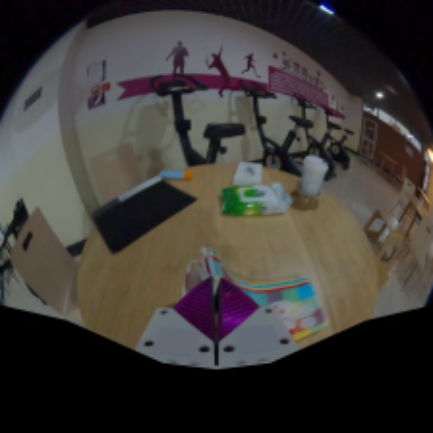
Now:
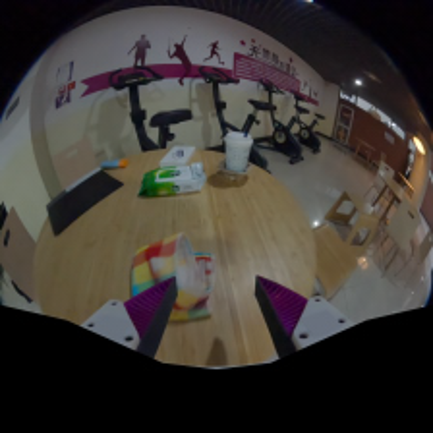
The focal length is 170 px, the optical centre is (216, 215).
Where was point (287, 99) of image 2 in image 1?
[318, 114]
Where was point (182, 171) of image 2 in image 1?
[265, 191]
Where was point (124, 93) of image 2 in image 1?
[165, 101]
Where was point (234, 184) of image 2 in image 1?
[310, 207]
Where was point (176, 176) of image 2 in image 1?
[262, 197]
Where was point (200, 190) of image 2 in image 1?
[284, 212]
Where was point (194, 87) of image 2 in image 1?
[233, 100]
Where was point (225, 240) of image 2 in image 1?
[319, 262]
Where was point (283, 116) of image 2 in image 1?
[315, 132]
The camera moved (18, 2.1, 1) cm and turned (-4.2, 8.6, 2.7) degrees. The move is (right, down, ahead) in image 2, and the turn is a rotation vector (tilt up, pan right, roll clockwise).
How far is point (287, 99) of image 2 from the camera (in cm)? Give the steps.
Same point in image 1: (318, 114)
Lens distortion: too large to triangulate
Depth ≈ 313.2 cm
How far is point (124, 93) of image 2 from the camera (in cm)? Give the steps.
Same point in image 1: (165, 101)
Lens distortion: too large to triangulate
Depth ≈ 129.5 cm
